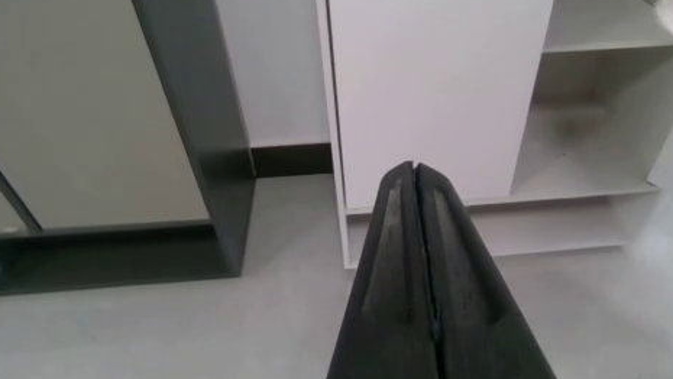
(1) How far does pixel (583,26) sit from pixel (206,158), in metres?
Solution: 0.486 m or so.
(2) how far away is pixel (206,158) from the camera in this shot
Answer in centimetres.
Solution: That's 60.0 cm.
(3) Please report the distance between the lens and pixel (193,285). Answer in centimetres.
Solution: I'd estimate 72.0 cm.
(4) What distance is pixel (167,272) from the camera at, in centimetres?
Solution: Roughly 70.8 cm.
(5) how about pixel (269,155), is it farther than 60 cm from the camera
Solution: yes
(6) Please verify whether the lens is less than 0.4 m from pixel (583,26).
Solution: no
